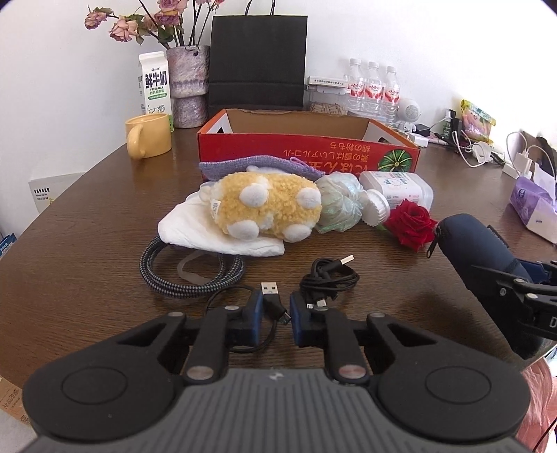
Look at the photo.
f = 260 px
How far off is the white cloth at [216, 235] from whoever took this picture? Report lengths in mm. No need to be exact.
Approximately 212 mm.
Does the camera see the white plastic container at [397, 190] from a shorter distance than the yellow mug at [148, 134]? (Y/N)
Y.
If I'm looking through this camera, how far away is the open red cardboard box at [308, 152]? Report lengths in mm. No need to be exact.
Approximately 336 mm.
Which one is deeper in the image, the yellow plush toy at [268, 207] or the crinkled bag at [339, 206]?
The crinkled bag.
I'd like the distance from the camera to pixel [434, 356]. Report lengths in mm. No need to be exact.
Approximately 58 mm.
